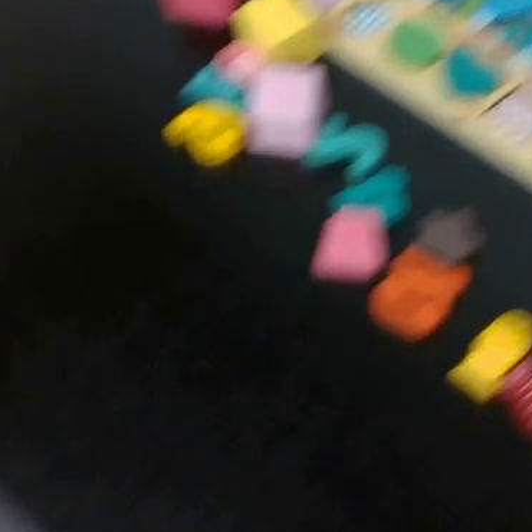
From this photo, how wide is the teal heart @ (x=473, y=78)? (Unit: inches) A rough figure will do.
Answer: ~1 inch
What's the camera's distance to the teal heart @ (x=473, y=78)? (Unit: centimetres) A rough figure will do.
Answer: ~47 centimetres
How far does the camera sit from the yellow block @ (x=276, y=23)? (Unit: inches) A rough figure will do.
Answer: ~19 inches
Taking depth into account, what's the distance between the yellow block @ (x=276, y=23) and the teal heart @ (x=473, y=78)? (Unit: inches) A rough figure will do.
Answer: ~4 inches
